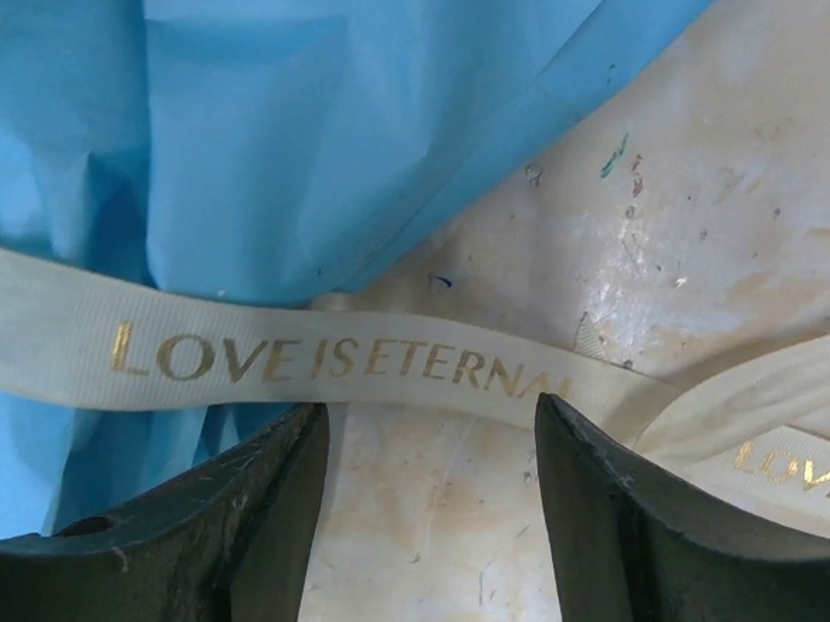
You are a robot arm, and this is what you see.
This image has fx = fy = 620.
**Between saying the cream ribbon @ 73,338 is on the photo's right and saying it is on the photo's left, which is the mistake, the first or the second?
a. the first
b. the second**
a

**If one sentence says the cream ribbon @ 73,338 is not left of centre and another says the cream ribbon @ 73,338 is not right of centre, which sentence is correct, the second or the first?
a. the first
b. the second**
b

